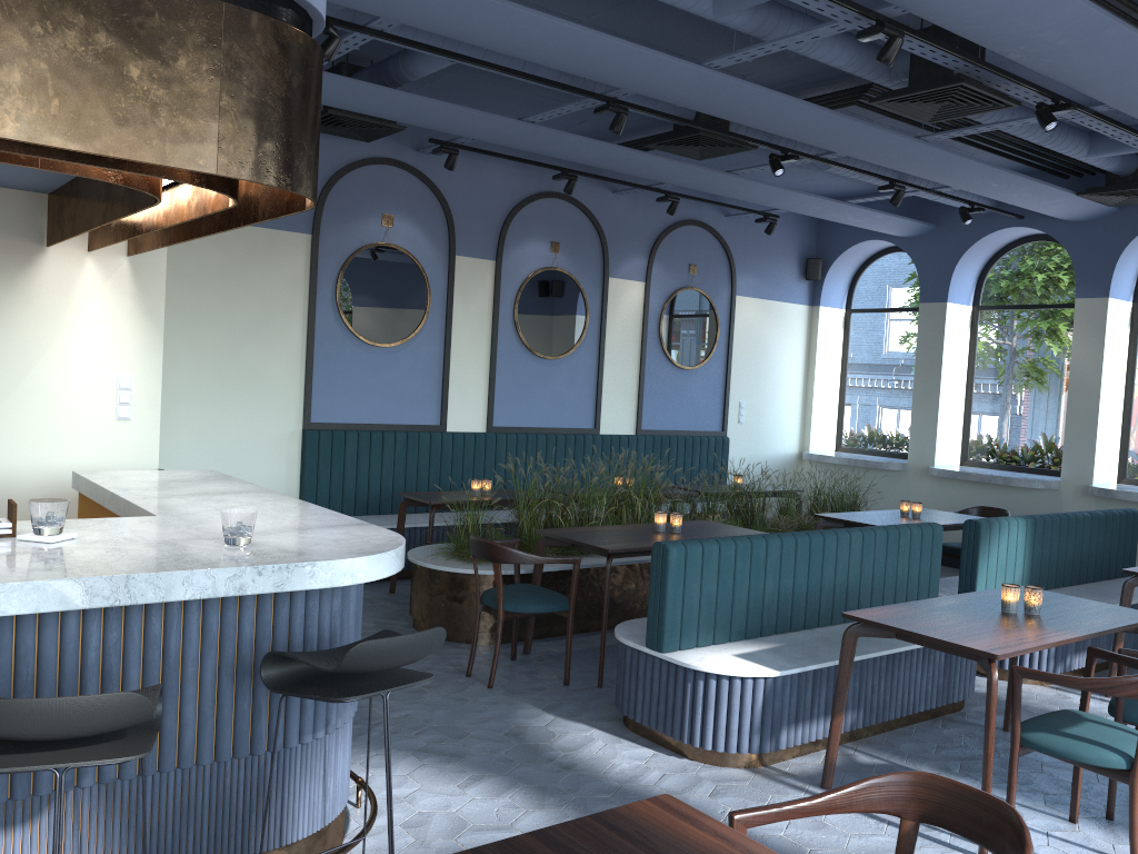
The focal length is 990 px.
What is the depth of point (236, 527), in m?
2.97
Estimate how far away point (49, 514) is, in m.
2.87
